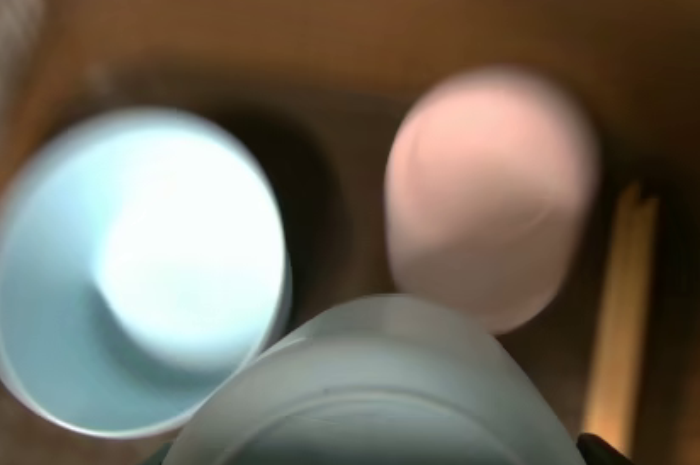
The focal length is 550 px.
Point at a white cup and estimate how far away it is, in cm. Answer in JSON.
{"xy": [493, 196], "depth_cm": 15.1}
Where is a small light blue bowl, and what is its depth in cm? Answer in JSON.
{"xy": [129, 272], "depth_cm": 25.3}
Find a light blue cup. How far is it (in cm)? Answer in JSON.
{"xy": [379, 440], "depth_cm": 7.1}
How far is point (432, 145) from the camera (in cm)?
15.6
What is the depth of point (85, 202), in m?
0.234
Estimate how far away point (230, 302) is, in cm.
24.5
